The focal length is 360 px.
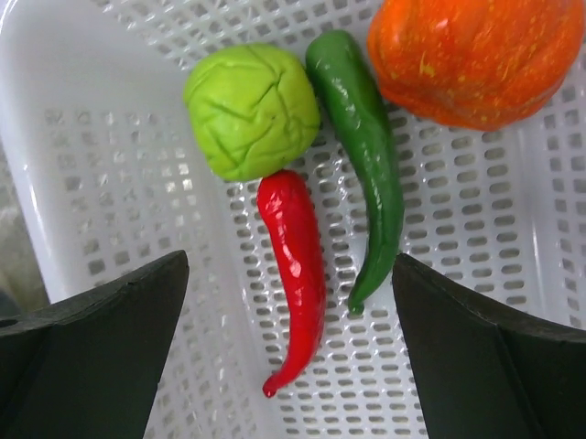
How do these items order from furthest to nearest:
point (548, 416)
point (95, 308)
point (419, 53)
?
point (419, 53), point (95, 308), point (548, 416)

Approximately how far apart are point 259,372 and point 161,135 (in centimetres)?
17.6

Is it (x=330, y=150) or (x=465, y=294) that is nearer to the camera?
(x=465, y=294)

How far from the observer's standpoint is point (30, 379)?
0.213ft

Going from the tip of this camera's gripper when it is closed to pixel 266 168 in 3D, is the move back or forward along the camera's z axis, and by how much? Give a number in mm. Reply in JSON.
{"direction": "forward", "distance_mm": 31}

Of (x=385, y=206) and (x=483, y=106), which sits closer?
(x=483, y=106)

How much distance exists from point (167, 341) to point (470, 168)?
17.5cm

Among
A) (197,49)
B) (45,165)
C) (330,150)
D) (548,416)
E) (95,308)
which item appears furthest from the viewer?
(330,150)

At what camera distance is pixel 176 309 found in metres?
0.138

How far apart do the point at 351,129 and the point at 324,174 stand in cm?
4.4

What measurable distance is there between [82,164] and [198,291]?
9.8 centimetres

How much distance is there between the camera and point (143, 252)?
0.195 m

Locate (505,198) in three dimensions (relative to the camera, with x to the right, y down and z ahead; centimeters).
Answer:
(11.4, -1.1, 19.8)

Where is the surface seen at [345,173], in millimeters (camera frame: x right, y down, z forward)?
(28, -27, 218)

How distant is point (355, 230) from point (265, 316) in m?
0.089

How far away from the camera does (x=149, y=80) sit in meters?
0.202

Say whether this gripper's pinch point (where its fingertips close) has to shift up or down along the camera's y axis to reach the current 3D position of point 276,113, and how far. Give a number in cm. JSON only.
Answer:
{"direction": "up", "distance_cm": 6.5}

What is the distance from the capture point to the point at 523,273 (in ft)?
0.663

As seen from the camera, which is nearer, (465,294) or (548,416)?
(548,416)

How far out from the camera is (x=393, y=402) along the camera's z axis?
23.7cm

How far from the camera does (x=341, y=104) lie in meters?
0.181

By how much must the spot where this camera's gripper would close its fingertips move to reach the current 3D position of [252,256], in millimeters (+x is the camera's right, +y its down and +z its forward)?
(-27, 8, 96)

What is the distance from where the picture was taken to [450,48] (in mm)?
126

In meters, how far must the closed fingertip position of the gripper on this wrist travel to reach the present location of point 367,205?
0.067

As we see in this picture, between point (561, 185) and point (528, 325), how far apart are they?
0.130 meters

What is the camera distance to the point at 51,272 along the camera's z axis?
0.161m

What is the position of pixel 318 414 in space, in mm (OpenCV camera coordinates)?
(13, 140, 254)
